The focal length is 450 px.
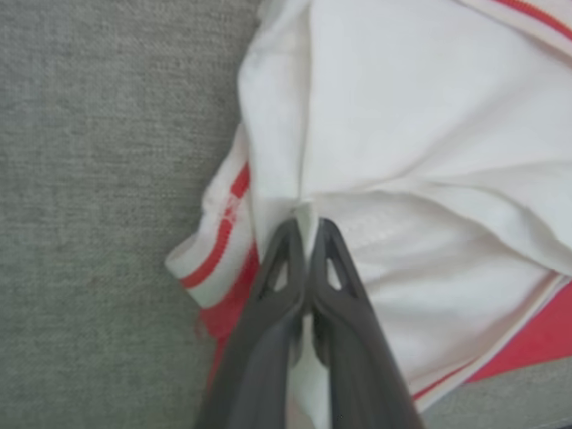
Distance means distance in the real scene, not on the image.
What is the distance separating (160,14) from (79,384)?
0.091m

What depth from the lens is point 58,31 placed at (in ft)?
0.316

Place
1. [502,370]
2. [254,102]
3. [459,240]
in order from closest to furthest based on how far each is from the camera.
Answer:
[254,102], [459,240], [502,370]

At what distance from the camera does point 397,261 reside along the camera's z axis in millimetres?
117

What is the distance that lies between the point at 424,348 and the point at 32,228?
0.352 feet

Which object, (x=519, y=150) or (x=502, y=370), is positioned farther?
(x=502, y=370)

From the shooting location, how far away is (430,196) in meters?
0.110

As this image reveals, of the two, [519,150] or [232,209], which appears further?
[519,150]

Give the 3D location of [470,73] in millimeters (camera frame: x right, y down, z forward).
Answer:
(52, -40, 123)

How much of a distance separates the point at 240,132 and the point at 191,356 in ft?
0.195

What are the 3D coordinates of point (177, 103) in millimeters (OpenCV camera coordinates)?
(-26, -27, 106)

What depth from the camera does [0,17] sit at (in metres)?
0.092

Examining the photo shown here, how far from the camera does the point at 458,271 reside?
0.400 ft

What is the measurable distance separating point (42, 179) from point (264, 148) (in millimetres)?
50

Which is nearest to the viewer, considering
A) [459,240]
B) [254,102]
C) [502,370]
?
[254,102]

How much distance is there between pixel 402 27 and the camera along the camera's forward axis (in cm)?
11.6

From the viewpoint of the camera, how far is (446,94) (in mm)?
120

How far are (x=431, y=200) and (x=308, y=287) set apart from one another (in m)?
0.045

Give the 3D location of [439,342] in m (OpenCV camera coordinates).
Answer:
(0.045, 0.037, 0.130)

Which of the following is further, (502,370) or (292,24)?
(502,370)

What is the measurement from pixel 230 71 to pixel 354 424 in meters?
0.083

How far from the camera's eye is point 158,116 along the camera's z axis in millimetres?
105

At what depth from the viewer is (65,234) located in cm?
10.2
